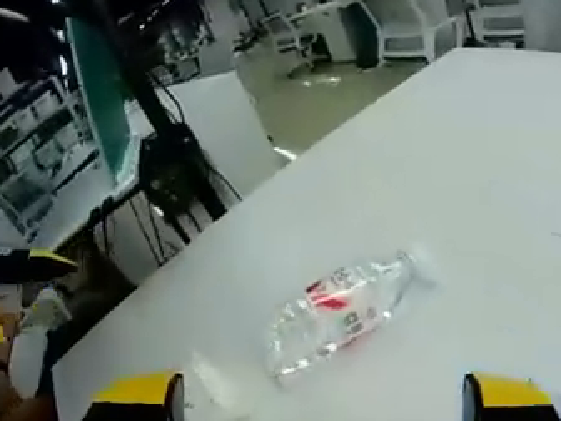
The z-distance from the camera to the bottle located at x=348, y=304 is 27.6 centimeters.
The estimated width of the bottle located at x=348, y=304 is 6.0 centimeters.
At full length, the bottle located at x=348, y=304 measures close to 14.8 centimeters.
